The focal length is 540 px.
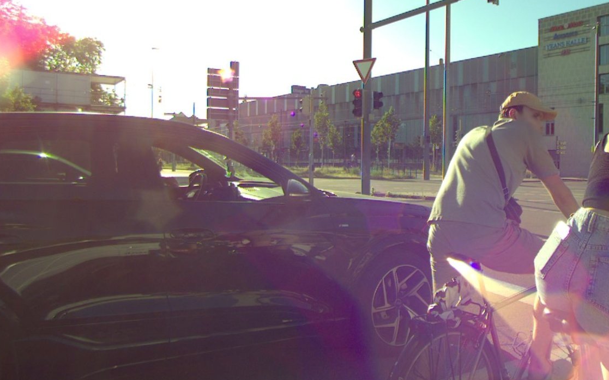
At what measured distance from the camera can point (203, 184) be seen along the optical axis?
4927 mm

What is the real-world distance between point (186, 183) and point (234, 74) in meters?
29.4

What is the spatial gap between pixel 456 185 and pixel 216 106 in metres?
31.5

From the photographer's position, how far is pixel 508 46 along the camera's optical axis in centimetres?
7485

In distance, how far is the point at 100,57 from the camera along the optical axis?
221 feet

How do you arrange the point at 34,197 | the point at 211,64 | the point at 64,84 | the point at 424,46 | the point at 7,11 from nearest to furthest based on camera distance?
the point at 34,197, the point at 211,64, the point at 424,46, the point at 64,84, the point at 7,11

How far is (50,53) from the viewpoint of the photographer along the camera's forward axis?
6180 centimetres

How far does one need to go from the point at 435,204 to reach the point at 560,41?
248ft

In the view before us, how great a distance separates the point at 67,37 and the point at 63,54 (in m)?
2.28

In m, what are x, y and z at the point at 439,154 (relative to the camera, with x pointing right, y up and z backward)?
(0.67, 0.17, -2.62)

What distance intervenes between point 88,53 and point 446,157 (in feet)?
231

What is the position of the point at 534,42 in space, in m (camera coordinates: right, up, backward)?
(31.94, 19.70, -71.47)

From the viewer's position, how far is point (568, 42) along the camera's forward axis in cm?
6689

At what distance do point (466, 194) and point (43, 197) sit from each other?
217 cm

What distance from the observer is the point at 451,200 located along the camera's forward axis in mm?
2483

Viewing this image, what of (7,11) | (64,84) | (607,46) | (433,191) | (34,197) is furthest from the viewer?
(607,46)

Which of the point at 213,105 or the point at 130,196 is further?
the point at 213,105

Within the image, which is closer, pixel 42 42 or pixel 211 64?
pixel 211 64

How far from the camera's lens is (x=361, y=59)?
16.0 m

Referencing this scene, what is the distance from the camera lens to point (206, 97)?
3269 cm

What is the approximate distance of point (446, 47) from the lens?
19183 millimetres

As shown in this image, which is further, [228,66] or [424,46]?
[424,46]

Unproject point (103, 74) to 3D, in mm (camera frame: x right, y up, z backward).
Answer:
(-17845, 10045, -48843)
